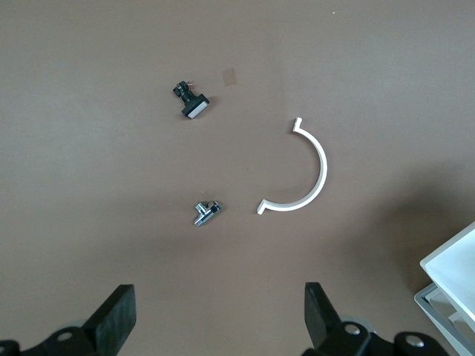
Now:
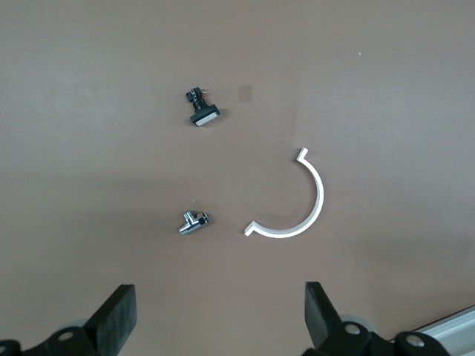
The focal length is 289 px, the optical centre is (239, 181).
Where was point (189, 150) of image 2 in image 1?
[188, 143]
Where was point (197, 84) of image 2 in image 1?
[181, 78]
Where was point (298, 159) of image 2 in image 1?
[294, 129]
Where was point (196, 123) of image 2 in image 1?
[188, 116]
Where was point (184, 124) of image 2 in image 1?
[177, 120]
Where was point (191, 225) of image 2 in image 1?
[204, 215]
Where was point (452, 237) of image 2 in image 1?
[463, 175]
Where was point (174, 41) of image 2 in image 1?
[150, 41]
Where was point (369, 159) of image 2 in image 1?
[364, 115]
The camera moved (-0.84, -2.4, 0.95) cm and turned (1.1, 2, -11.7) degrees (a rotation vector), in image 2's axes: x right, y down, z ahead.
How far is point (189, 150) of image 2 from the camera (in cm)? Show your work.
In image 1: (188, 143)
Lens distortion: small
With the camera's turn undone = (188, 143) rotated by (-1.1, -2, 11.7) degrees = (186, 138)
Shift in y = 138 - 150 = -12 px
Pixels from centre = 138 - 181 = -43 px
Depth = (focal length * move down - pixels from centre * move ahead) / shift = (289 * (-2.4) - (-43) * 0.95) / (-12) = (-693.6 - (-40.85)) / (-12) = -652.75 / (-12) = 54.4 cm
